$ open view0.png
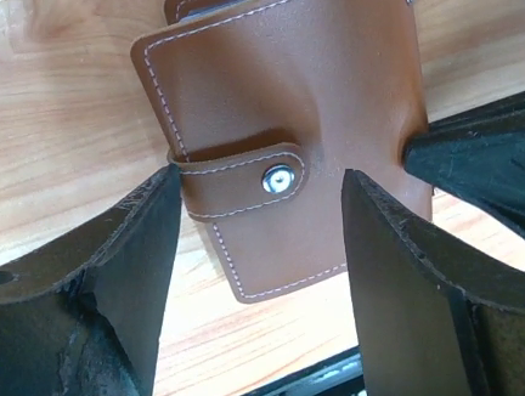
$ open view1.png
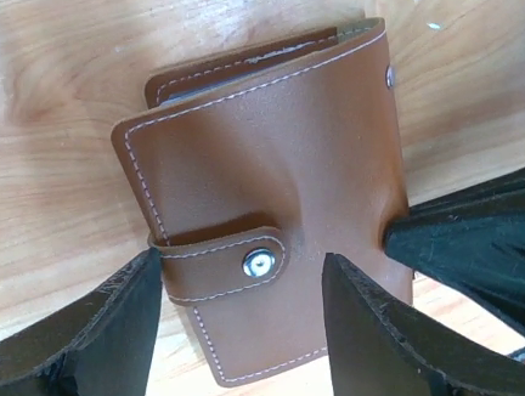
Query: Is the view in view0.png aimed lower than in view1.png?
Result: yes
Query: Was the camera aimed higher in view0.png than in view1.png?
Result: no
